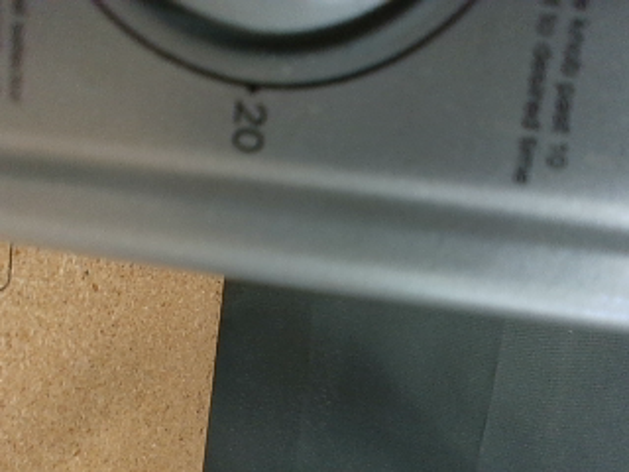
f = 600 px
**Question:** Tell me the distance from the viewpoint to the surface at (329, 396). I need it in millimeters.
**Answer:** Roughly 428mm

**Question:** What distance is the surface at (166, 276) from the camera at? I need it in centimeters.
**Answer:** Roughly 32.6cm

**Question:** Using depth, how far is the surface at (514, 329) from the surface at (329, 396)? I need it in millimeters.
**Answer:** Roughly 136mm

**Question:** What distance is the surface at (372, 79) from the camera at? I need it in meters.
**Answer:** Roughly 0.051m

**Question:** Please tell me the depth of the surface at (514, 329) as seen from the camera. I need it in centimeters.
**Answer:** Roughly 39.5cm

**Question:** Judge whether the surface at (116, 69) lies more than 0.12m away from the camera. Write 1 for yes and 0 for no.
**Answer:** 0

